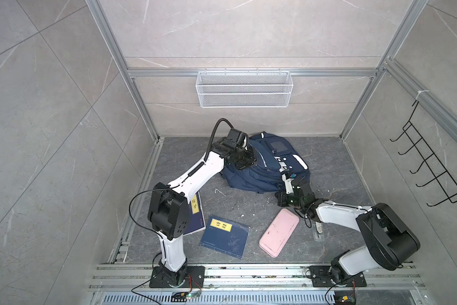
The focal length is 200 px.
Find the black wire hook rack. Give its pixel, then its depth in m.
(440, 176), 0.645 m
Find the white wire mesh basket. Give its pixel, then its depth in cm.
(225, 85), 93.8 cm
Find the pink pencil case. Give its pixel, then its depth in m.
(275, 237), 0.826 m
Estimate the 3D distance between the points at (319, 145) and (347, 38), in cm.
56.4
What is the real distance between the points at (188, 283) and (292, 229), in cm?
46.0
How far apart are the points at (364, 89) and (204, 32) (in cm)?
83.8
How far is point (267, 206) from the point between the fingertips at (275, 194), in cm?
7.1
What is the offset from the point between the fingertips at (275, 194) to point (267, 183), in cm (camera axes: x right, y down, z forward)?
-4.4, -5.7, -4.7
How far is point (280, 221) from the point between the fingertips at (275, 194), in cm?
12.7
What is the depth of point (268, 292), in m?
0.721
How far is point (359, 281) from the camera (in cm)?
73.8
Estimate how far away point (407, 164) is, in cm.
81.3
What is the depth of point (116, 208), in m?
0.896
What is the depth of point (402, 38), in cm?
81.7
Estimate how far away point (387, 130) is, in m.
0.934
